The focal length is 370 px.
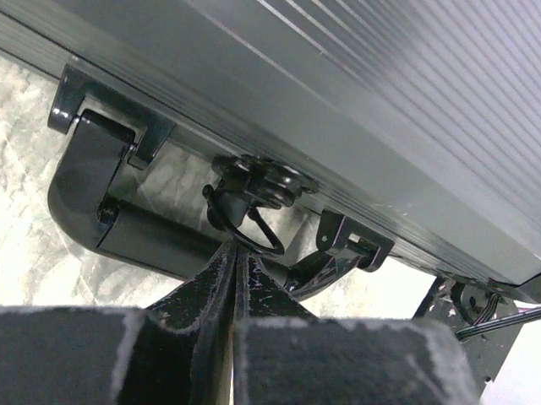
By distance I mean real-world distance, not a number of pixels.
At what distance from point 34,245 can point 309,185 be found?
116 millimetres

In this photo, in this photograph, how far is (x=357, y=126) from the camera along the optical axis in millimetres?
102

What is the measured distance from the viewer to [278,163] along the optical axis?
0.124 meters

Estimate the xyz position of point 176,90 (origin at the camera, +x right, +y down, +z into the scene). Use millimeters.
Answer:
(-24, -29, 93)

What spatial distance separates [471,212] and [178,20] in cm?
11.6

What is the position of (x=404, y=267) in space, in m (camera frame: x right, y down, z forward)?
(0.096, 0.047, 0.265)

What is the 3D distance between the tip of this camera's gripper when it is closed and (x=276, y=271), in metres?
0.040

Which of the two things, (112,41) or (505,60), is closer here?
(112,41)

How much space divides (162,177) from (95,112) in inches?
2.28

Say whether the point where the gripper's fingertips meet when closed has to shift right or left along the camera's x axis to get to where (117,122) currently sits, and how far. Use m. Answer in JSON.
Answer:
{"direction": "left", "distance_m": 0.039}

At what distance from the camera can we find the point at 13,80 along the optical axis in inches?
5.47

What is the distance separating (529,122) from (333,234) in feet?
0.298

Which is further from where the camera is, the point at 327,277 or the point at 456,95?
the point at 327,277

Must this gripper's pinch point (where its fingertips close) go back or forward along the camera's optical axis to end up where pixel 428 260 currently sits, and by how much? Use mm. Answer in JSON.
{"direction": "forward", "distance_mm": 50}

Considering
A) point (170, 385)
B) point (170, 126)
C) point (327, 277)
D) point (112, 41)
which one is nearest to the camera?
point (170, 385)

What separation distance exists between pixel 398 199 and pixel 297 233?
9.8 centimetres

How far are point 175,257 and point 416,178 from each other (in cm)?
10.1

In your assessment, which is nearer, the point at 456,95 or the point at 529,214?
the point at 456,95

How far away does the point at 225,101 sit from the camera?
91 millimetres

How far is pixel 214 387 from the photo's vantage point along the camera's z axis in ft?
0.212

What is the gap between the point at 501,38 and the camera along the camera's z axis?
136 mm

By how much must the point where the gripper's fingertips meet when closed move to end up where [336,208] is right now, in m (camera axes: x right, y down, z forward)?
(0.042, -0.016, 0.014)

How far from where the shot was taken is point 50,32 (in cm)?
8.7

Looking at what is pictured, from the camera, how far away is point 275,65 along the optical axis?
0.088 m

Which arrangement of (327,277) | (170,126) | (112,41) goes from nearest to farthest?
(112,41) → (170,126) → (327,277)

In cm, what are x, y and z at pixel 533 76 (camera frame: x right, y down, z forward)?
(10.5, -5.0, 14.9)

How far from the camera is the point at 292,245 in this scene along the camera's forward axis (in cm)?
21.4
